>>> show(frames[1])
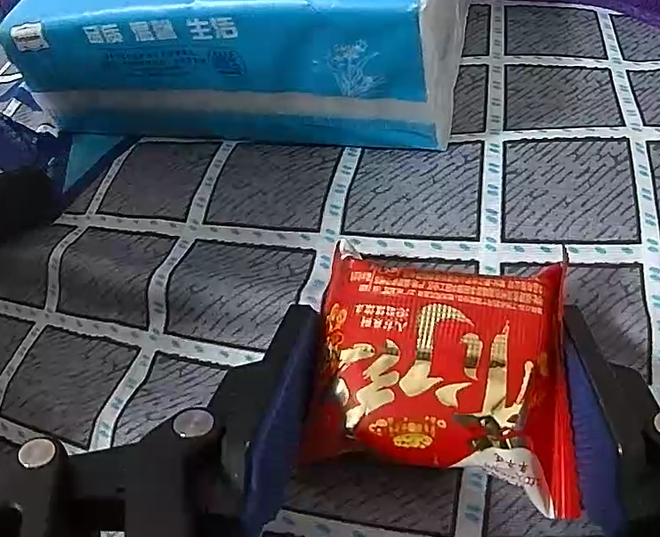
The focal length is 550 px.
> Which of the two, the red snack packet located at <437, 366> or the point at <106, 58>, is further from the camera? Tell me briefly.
The point at <106, 58> is farther.
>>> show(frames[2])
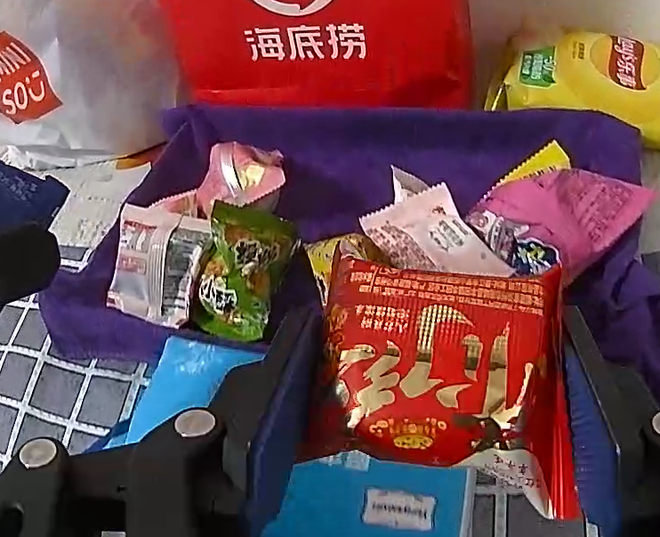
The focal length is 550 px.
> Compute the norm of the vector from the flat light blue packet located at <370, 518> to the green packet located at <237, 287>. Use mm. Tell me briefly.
Straight line: 152 mm.
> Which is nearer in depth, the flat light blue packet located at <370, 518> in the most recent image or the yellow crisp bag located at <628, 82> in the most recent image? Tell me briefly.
Should be the flat light blue packet.
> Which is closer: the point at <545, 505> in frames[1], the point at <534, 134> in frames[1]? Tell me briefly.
The point at <545, 505> in frames[1], it seems.
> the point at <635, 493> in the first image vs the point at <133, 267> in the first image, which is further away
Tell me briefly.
The more distant is the point at <133, 267> in the first image.
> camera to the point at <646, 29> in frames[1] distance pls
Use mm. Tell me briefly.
Roughly 166 mm from the viewpoint.
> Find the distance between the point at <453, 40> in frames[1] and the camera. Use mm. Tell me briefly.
Somewhere near 154 mm.
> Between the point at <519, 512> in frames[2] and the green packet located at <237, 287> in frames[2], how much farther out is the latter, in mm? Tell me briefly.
Just about 72 mm.
